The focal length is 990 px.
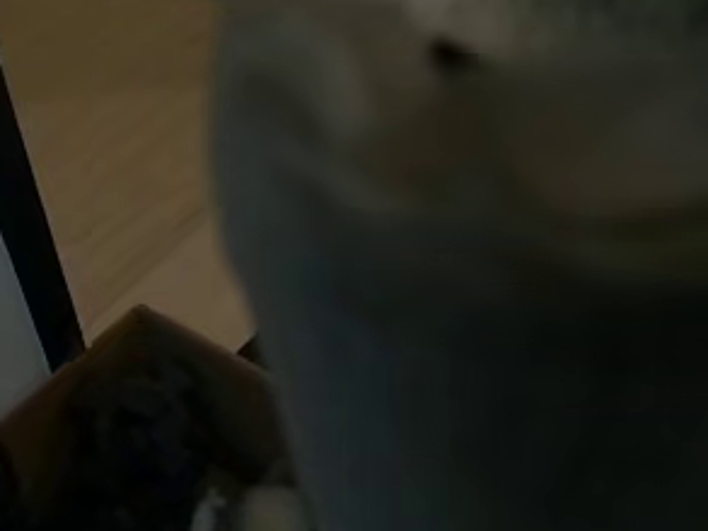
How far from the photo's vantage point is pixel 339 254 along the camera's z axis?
0.276 ft

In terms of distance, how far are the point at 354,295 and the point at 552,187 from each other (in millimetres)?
17

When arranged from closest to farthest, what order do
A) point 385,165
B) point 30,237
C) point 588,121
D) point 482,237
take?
point 482,237 → point 588,121 → point 385,165 → point 30,237

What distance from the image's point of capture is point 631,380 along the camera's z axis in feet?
0.234

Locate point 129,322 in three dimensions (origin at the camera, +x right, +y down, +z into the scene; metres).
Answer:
(-0.194, 0.050, 0.863)

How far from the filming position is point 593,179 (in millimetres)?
74

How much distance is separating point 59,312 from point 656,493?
78.4 centimetres

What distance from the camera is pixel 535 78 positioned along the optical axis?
90 millimetres

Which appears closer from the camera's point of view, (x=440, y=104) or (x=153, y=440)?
(x=440, y=104)

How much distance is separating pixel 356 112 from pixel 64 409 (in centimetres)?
78.5

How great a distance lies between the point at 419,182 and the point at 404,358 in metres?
0.025

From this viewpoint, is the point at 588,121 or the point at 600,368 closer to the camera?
the point at 600,368

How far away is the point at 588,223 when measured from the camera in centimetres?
7.0

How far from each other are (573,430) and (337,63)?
0.044 metres

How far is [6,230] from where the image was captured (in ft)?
2.360

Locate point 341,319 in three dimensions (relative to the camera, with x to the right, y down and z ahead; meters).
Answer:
(-0.001, 0.004, 0.075)

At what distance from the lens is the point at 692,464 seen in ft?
0.226

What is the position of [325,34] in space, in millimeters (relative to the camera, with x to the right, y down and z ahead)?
(-3, -22, 94)

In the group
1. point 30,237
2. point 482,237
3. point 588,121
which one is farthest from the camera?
point 30,237

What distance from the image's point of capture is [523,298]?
69 millimetres

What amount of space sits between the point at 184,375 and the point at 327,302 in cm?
81.0

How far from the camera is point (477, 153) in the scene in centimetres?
12.1

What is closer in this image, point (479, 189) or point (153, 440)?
point (479, 189)
